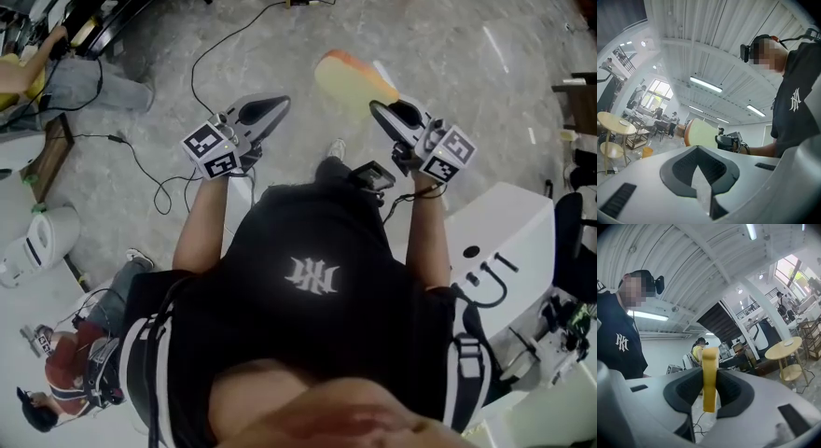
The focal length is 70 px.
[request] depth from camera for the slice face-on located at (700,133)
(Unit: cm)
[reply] 19 cm
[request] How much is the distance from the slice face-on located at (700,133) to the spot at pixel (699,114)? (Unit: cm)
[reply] 422 cm
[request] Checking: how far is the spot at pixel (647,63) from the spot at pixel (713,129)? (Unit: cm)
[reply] 199 cm
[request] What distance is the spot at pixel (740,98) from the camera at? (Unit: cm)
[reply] 277 cm
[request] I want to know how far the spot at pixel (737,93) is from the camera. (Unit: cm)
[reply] 257 cm
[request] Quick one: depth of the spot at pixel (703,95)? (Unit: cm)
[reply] 322 cm
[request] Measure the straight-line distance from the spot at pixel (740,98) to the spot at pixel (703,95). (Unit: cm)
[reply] 174 cm
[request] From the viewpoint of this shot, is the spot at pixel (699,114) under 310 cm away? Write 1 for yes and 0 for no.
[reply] 0
